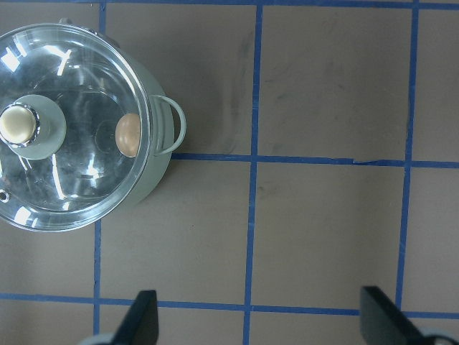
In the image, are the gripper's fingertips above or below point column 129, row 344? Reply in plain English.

The gripper's fingertips appear above point column 129, row 344 in the image.

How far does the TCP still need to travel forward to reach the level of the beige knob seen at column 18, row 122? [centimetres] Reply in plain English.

16.7 cm along the approach axis.

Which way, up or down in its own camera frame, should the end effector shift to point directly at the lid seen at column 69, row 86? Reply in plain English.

It has to go up to point at the lid seen at column 69, row 86.

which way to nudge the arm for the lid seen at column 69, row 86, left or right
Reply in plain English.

Left, as far as I can tell.

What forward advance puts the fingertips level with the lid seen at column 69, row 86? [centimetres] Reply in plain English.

Roughly 31.5 cm.

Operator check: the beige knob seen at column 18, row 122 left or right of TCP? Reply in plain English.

That's left.

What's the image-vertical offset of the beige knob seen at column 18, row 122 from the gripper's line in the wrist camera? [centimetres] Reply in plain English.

Offset is 9.2 cm up.

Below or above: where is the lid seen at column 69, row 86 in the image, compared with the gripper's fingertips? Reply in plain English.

In the image, the lid seen at column 69, row 86 is above the gripper's fingertips.

